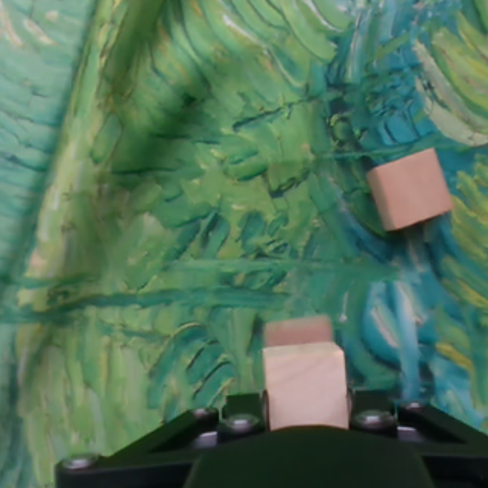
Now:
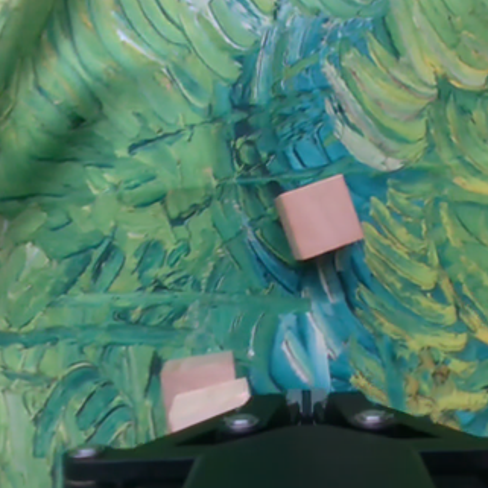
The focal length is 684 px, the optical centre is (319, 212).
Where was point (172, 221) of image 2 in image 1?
[272, 193]
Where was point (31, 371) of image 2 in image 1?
[146, 329]
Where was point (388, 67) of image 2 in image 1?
[477, 45]
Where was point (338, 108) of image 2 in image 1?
[427, 85]
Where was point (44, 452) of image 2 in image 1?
[157, 403]
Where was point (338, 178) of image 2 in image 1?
[429, 152]
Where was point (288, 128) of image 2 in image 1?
[379, 105]
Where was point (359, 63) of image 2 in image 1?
[449, 41]
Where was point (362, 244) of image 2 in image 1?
[449, 216]
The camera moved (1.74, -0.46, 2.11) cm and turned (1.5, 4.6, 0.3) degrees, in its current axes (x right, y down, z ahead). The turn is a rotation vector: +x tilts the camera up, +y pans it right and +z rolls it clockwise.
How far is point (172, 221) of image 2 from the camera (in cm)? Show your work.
In image 1: (272, 193)
Lens distortion: small
Without the rotation = (272, 193) rotated by (-1.5, -4.6, -0.3) degrees = (216, 211)
Disparity in x = 216 - 172 = 44 px
Pixels from centre = 216 - 319 = -103 px
Depth = (focal length * move right - pixels from centre * move ahead) / disparity = (684 * 1.74 - (-103) * 2.11) / 44 = (1190.16 - (-217.33)) / 44 = 1407.49 / 44 = 32.0 cm
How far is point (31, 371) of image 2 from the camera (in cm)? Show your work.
In image 1: (146, 329)
Lens distortion: small
Without the rotation = (146, 329) rotated by (-1.5, -4.6, -0.3) degrees = (86, 352)
Disparity in x = 86 - 31 = 55 px
Pixels from centre = 86 - 319 = -233 px
Depth = (focal length * move right - pixels from centre * move ahead) / disparity = (684 * 1.74 - (-233) * 2.11) / 55 = (1190.16 - (-491.63)) / 55 = 1681.79 / 55 = 30.6 cm
